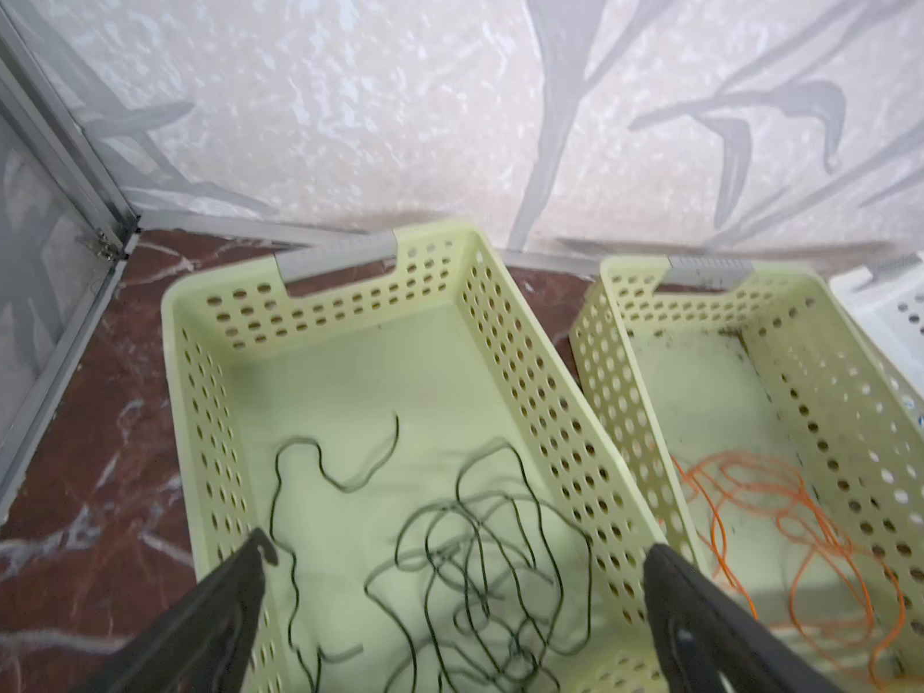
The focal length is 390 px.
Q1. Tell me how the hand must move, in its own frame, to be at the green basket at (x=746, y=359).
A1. right 293 mm, then down 96 mm, then forward 272 mm

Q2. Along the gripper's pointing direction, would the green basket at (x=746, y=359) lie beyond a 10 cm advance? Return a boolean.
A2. true

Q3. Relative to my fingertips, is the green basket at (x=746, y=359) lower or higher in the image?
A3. higher

